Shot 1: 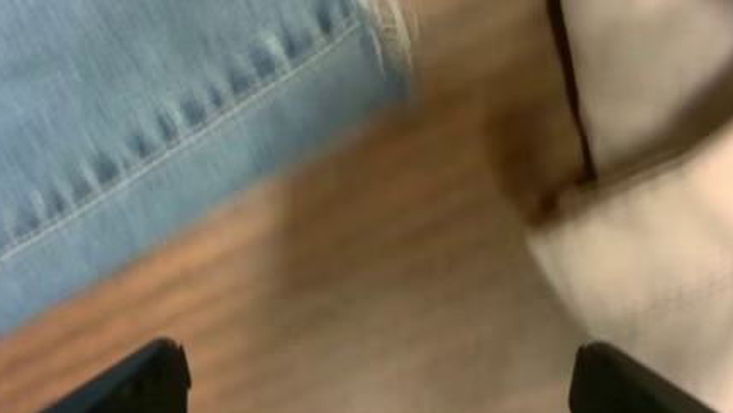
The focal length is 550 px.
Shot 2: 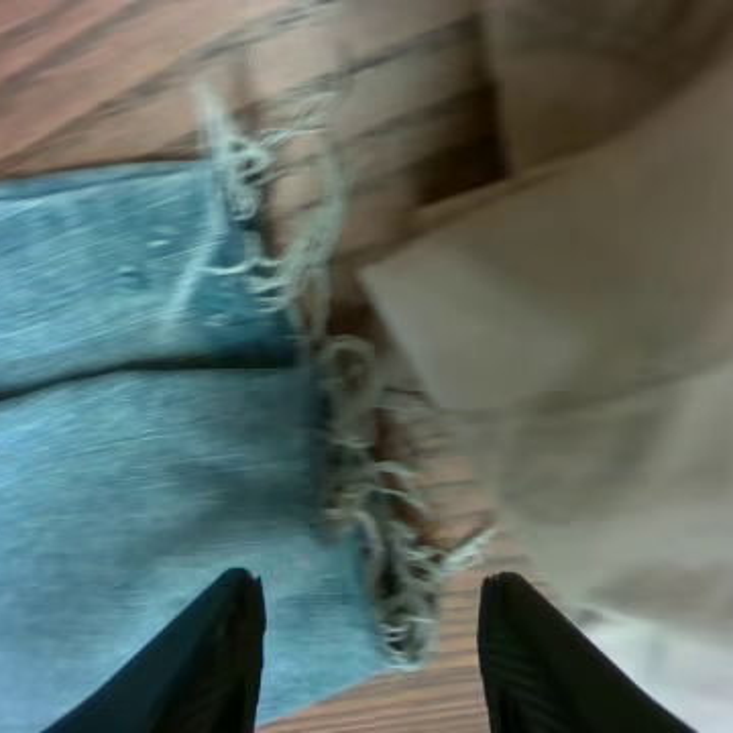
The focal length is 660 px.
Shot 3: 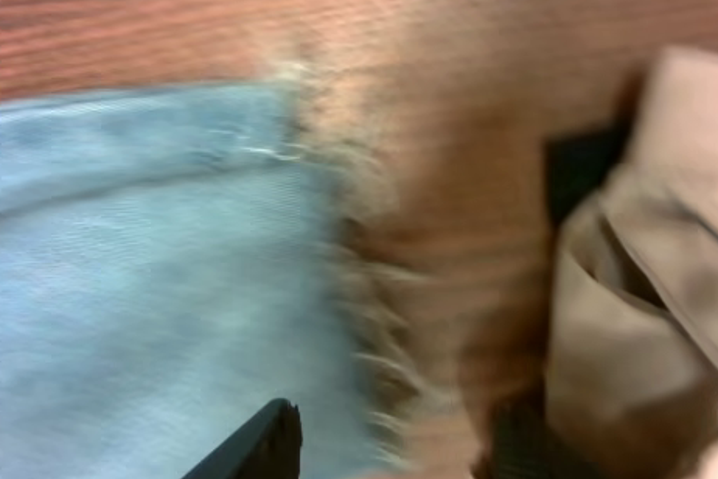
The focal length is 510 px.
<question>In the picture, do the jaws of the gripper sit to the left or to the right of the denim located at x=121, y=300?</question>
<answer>right</answer>
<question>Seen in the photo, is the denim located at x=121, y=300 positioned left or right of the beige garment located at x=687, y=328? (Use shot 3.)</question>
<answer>left</answer>
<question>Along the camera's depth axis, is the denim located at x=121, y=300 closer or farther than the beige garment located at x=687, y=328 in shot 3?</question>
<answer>farther</answer>
